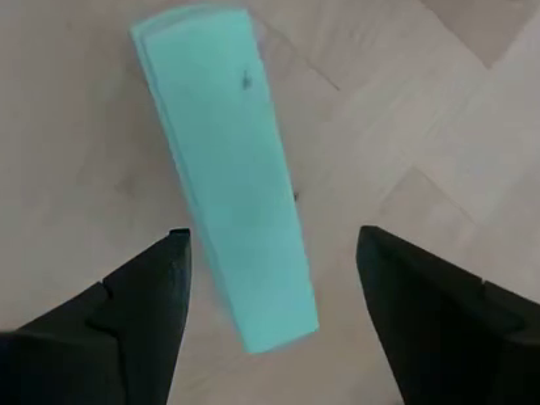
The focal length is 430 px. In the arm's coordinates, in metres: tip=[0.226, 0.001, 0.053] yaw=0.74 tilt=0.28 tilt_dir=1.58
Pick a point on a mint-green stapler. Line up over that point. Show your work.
Mint-green stapler: at (224, 169)
Spot straight below the gripper: (255, 224)
Offset right in the picture ≈ -0.010 m
Offset up in the picture ≈ 0.017 m
Picture right, in the arm's axes = (cos(yaw), sin(yaw)) = (cos(0.74), sin(0.74)) = (0.738, 0.674)
Picture up, in the arm's axes = (-sin(yaw), cos(yaw)) = (-0.674, 0.738)
Move = offset right × picture right + offset up × picture up = -0.010 × (0.738, 0.674) + 0.017 × (-0.674, 0.738) = (-0.019, 0.006) m
Target = tip + move = (0.226, 0.001) + (-0.019, 0.006) = (0.207, 0.007) m
Length of the move = √((-0.019)² + 0.006²) = 0.01992 m
Lined up before moving (within 0.02 m)? 0.01992 < 0.02, so yes
